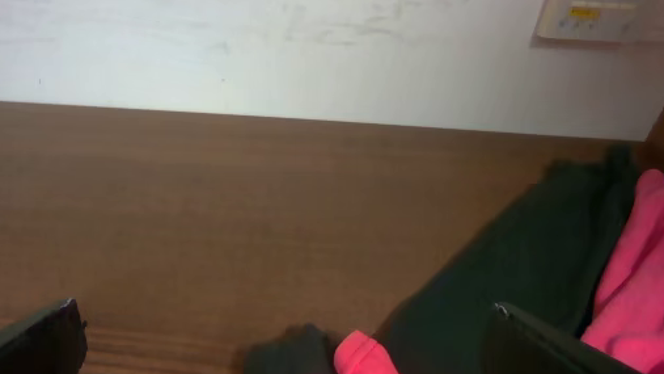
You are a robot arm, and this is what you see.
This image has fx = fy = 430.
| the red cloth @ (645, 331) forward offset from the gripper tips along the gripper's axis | 6.0 inches |
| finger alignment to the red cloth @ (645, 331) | right 10.1 inches / down 6.2 inches |
